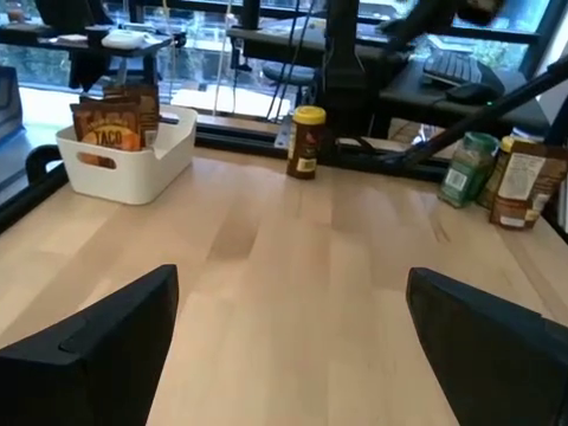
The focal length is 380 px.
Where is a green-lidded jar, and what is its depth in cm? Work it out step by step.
Pixel: (472, 163)
Endpoints: (452, 203), (487, 133)
Size in pixels = √((487 - 452)² + (203 - 133)²) = 78 px
Physical size ≈ 11.1 cm
Depth = focal length × physical size / size in pixels = 380 × 11.1 / 78 = 54.1 cm
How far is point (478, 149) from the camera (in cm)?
54.0
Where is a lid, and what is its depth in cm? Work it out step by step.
Pixel: (309, 114)
Endpoints: (294, 115), (326, 115)
Size in pixels = 326 - 294 = 32 px
Physical size ≈ 4.8 cm
Depth = focal length × physical size / size in pixels = 380 × 4.8 / 32 = 57.0 cm
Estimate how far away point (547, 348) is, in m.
0.06
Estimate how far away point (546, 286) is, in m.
0.44
